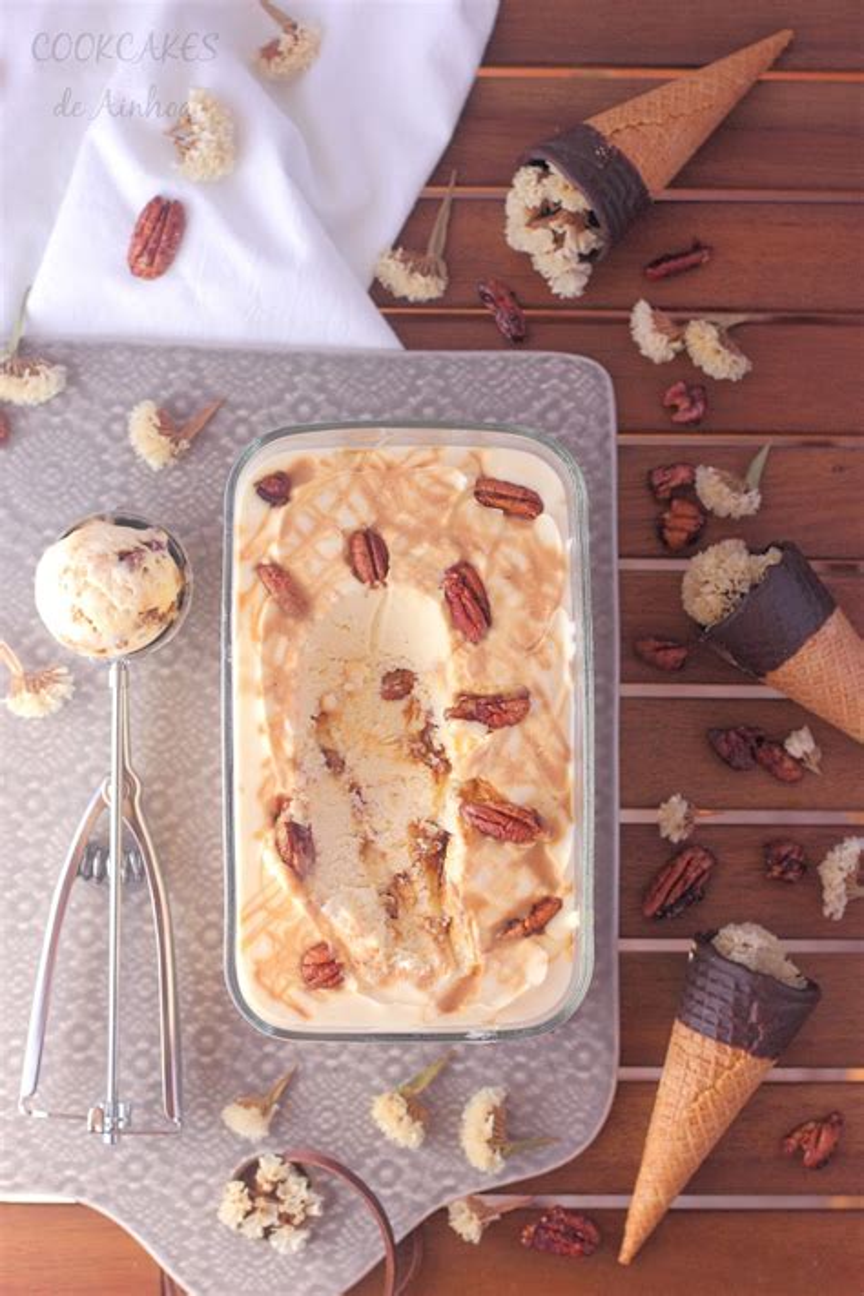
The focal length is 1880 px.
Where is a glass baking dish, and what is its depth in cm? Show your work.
Pixel: (256, 761)
Opposite edges: (387, 1039), (403, 421)
Size in the image = √((403 - 387)² + (1039 - 421)²) = 618 px
True size ≈ 21.1 cm
Distance from the camera = focal length · true size / size in the image = 1880 · 21.1 / 618 = 64.2 cm
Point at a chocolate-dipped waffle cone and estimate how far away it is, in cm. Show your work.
Pixel: (709, 1074)
Opposite edges: (622, 1264), (757, 972)
Size in the image = √((757 - 622)² + (1264 - 972)²) = 322 px
True size ≈ 11.3 cm
Distance from the camera = focal length · true size / size in the image = 1880 · 11.3 / 322 = 66.0 cm
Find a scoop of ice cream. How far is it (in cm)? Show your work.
Pixel: (108, 587)
Opposite edges: (37, 606), (179, 569)
Size in the image = √((179 - 37)² + (606 - 569)²) = 147 px
True size ≈ 5.0 cm
Distance from the camera = focal length · true size / size in the image = 1880 · 5.0 / 147 = 63.9 cm
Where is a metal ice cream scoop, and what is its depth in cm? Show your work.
Pixel: (117, 875)
Opposite edges: (101, 1132), (139, 520)
Size in the image = √((139 - 101)² + (1132 - 520)²) = 613 px
True size ≈ 21.8 cm
Distance from the camera = focal length · true size / size in the image = 1880 · 21.8 / 613 = 66.9 cm
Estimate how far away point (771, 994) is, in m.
0.656
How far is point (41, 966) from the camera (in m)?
0.668
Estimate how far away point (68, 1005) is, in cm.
68.6
